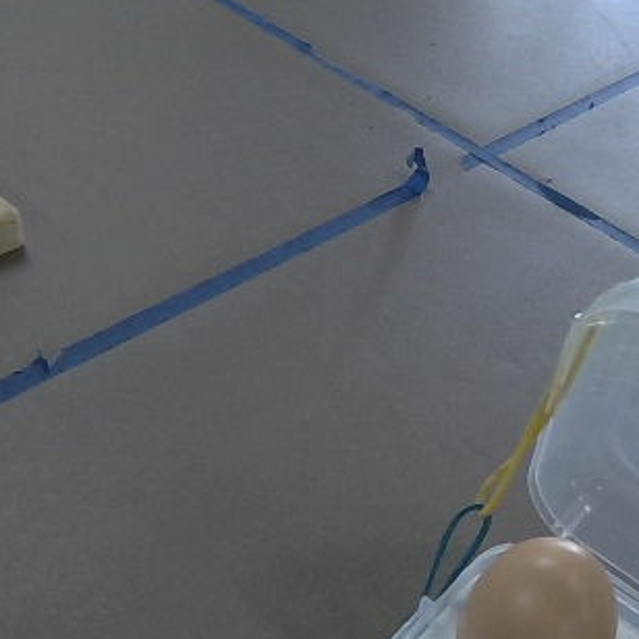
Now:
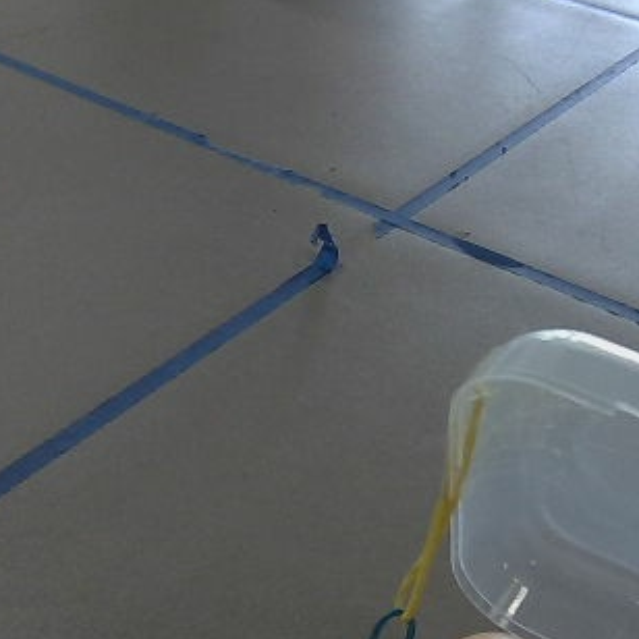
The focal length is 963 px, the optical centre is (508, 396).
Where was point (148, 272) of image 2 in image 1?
[248, 167]
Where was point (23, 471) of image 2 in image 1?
[124, 333]
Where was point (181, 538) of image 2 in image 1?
[265, 416]
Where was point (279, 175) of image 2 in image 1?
[376, 94]
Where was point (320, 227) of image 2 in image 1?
[416, 150]
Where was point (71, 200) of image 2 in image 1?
[180, 86]
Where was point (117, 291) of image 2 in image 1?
[218, 180]
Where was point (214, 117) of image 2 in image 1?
[319, 28]
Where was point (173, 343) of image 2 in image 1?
[267, 237]
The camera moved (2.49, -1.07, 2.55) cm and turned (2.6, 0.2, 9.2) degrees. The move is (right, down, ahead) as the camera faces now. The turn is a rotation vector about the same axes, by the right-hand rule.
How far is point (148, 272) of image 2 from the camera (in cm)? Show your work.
Match in image 1: (248, 167)
Lens distortion: small
With the camera's turn undone = (248, 167) rotated by (-2.6, -0.2, -9.2) degrees = (217, 257)
Parallax in x = 217 - 148 = 69 px
Pixels from centre = 217 - 508 = -291 px
Depth = (focal length * move right - pixels from centre * move ahead) / parallax = (963 * 2.49 - (-291) * 2.55) / 69 = (2397.87 - (-742.05)) / 69 = 3139.92 / 69 = 45.5 cm
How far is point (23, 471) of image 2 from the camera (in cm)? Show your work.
Match in image 1: (124, 333)
Lens distortion: small
With the camera's turn undone = (124, 333) rotated by (-2.6, -0.2, -9.2) degrees = (119, 439)
Parallax in x = 119 - 23 = 96 px
Pixels from centre = 119 - 508 = -389 px
Depth = (focal length * move right - pixels from centre * move ahead) / parallax = (963 * 2.49 - (-389) * 2.55) / 96 = (2397.87 - (-991.95)) / 96 = 3389.82 / 96 = 35.3 cm
